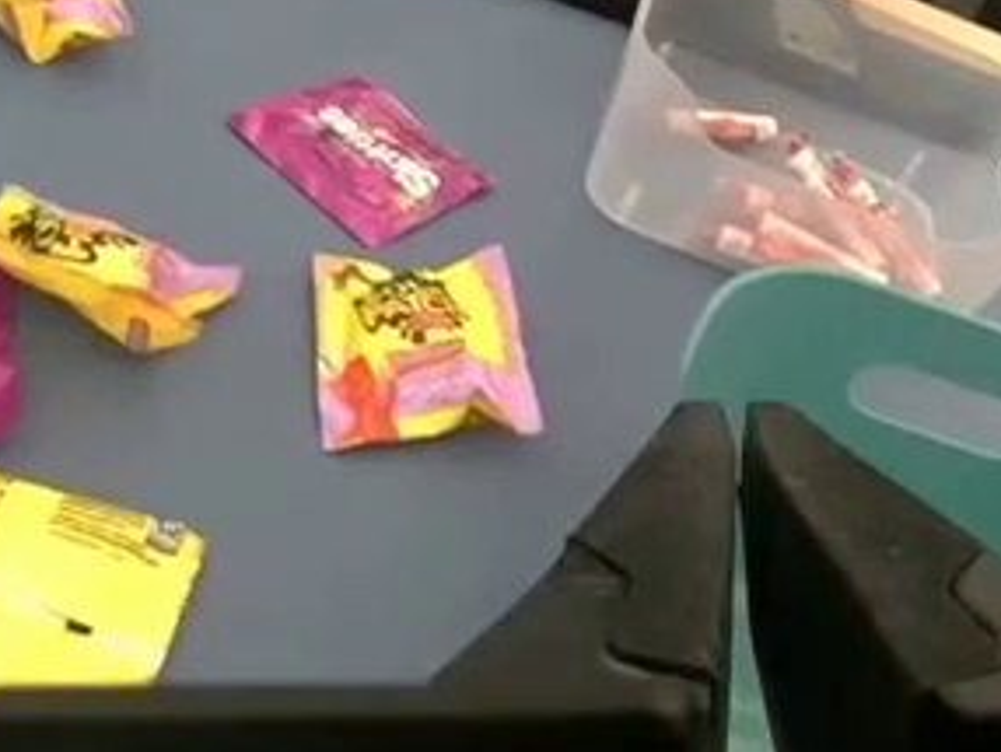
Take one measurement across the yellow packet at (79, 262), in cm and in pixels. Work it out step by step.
Physical size ≈ 2.6 cm
Edge pixels: (66, 299), (96, 217)
Apparent size = √((96 − 66)² + (299 − 217)²) = 87 px
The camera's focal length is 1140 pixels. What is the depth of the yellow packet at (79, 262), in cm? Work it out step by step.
Depth = focal length × physical size ÷ apparent size = 1140 × 2.6 ÷ 87 = 34.1 cm
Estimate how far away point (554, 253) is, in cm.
45.2
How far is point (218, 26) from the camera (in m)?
0.473
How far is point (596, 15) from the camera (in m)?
0.599
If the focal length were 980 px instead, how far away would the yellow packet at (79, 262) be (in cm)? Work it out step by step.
Depth = focal length × physical size ÷ apparent size = 980 × 2.6 ÷ 87 = 29.3 cm
